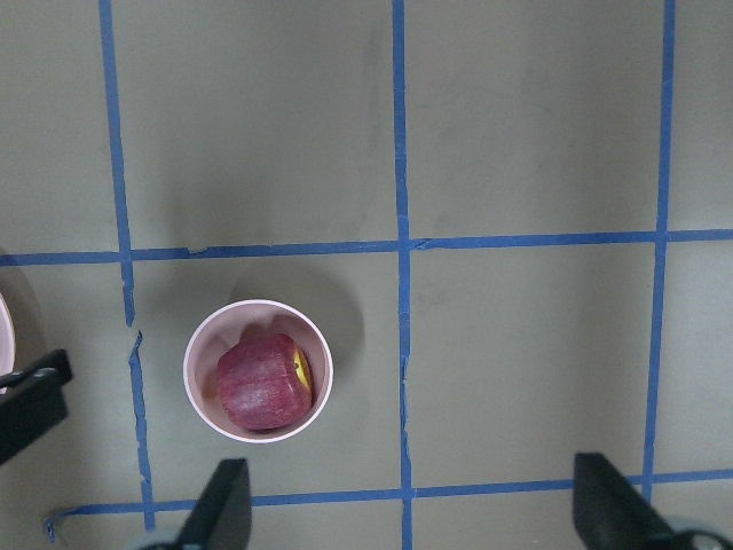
Q: How distant is the surface at (325, 410) from the surface at (17, 54)?
A: 24 inches
B: 37 inches
C: 16 inches
D: 57 inches
A: C
Q: How distant is the surface at (616, 331) from the surface at (292, 446)?
A: 26 inches
B: 13 inches
A: B
Q: How distant is the surface at (321, 250) from the surface at (367, 422)?
A: 6 inches
B: 26 inches
C: 52 inches
D: 13 inches
A: A
